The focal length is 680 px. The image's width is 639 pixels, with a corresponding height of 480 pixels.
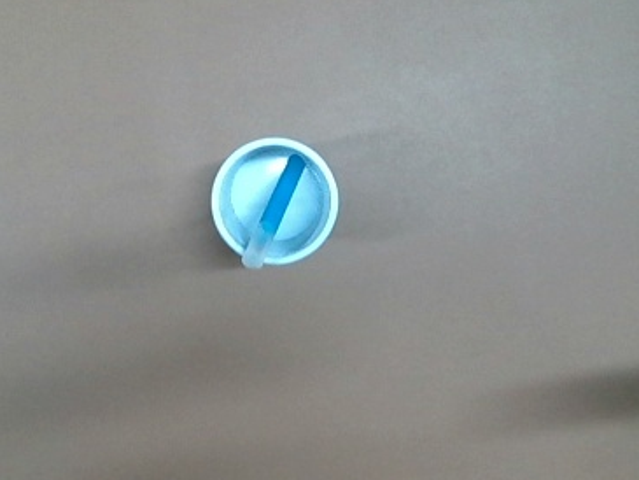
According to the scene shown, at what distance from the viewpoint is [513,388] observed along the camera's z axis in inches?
23.70

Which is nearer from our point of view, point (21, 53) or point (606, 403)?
point (21, 53)

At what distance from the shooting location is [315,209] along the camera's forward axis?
57.9 centimetres

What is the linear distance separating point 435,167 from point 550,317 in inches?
6.53

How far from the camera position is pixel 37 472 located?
0.598 m

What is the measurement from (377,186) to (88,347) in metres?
0.291

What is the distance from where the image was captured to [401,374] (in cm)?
59.9

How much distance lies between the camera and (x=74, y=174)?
1.887 ft

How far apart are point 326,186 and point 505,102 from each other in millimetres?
181

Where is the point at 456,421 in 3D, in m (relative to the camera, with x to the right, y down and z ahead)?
(0.121, 0.162, 0.604)

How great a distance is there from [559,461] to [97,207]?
468 millimetres

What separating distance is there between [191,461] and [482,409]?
266mm

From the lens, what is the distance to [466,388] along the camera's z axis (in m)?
0.601

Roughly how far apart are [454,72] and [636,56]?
149 millimetres

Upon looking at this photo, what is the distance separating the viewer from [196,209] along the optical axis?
581 millimetres

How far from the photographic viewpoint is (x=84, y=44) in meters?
0.566

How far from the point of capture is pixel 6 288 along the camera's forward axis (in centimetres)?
58.2

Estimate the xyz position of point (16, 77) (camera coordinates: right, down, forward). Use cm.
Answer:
(-25.6, -13.7, 56.7)

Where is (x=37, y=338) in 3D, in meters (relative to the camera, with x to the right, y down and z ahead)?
(-0.252, 0.088, 0.587)
